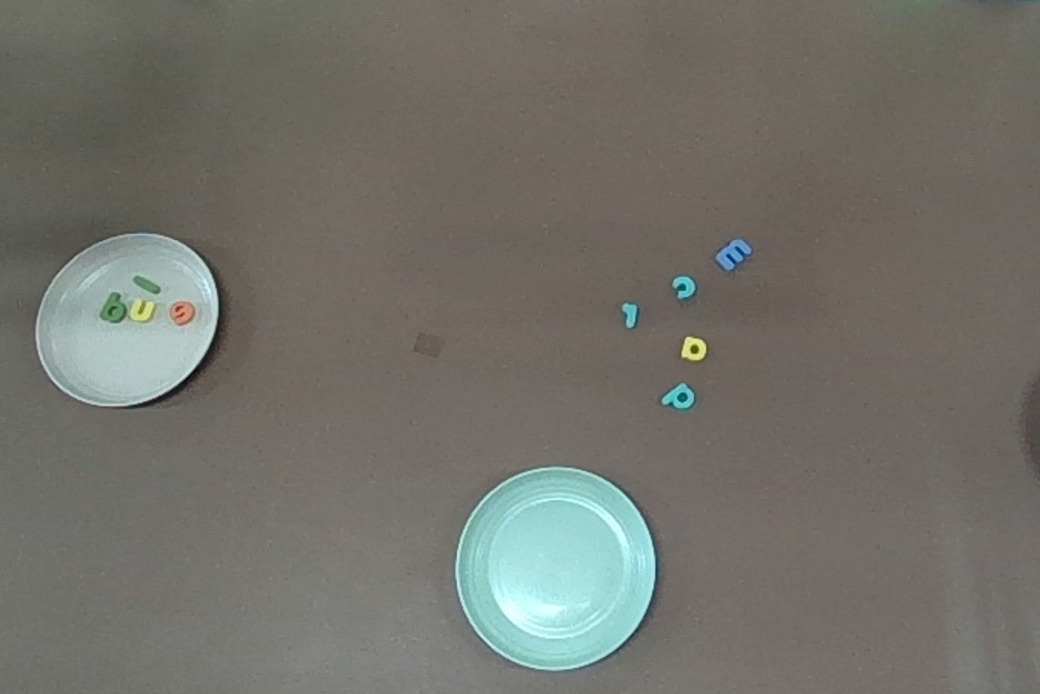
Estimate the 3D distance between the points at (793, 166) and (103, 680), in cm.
92.3
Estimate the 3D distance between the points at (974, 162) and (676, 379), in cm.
44.5
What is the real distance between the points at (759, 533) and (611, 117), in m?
0.513
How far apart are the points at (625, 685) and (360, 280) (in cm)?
52.2
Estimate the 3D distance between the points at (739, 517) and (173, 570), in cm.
58.6
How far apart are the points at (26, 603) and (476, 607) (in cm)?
45.7
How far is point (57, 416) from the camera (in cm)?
108.3
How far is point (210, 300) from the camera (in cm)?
111.4
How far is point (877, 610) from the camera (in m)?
1.018
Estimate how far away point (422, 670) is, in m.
0.996
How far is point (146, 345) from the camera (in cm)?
110.3
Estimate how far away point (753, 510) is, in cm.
105.1
